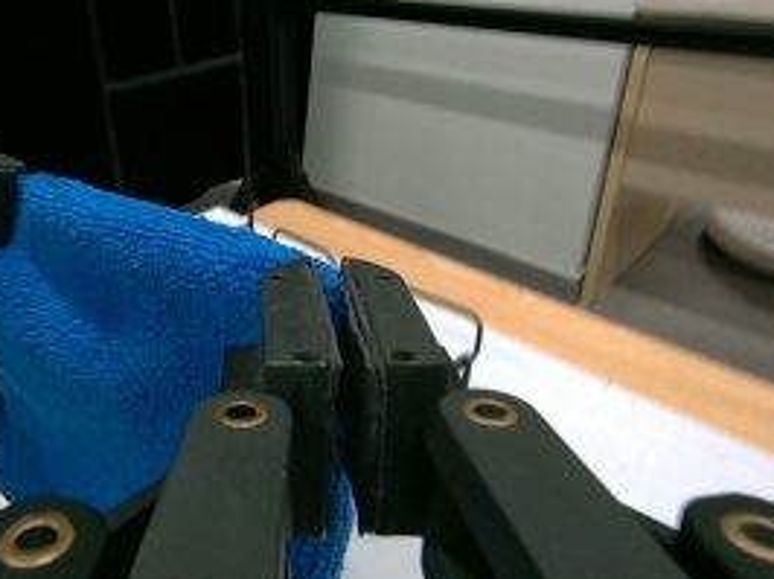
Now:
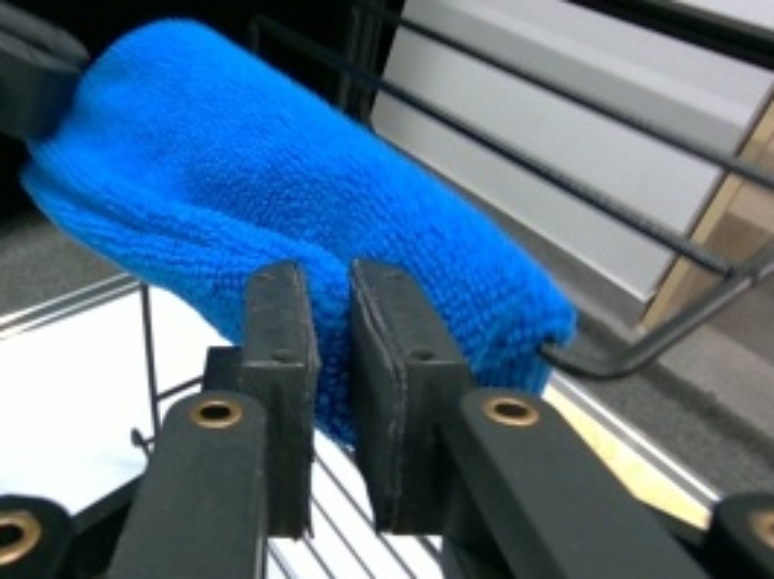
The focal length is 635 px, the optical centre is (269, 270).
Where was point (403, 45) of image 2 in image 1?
[317, 99]
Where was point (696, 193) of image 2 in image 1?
[591, 174]
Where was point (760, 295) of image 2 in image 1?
[678, 262]
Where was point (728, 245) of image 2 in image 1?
[635, 217]
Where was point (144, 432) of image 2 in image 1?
hidden
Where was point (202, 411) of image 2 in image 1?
on the gripper
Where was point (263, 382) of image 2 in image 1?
on the gripper
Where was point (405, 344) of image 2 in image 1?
on the gripper
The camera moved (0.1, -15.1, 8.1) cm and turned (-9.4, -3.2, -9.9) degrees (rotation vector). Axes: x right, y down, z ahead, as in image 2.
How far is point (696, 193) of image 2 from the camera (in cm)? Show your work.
Same point in image 1: (591, 174)
Lens distortion: small
Without the rotation = (591, 174) rotated by (9.4, 3.2, 9.9) degrees = (670, 124)
Shift in y = 124 - 193 = -69 px
Pixels from centre = 124 - 270 = -146 px
Depth = (focal length × move down - pixels from centre × move ahead) / shift = (635 × (-15.1) - (-146) × 8.1) / (-69) = (-9588.5 - (-1182.6)) / (-69) = -8405.9 / (-69) = 121.8 cm
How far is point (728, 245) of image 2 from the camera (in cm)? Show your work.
Same point in image 1: (635, 217)
Lens distortion: small
Without the rotation = (635, 217) rotated by (9.4, 3.2, 9.9) degrees = (705, 178)
Shift in y = 178 - 245 = -67 px
Pixels from centre = 178 - 270 = -92 px
Depth = (focal length × move down - pixels from centre × move ahead) / shift = (635 × (-15.1) - (-92) × 8.1) / (-67) = (-9588.5 - (-745.2)) / (-67) = -8843.3 / (-67) = 132.0 cm
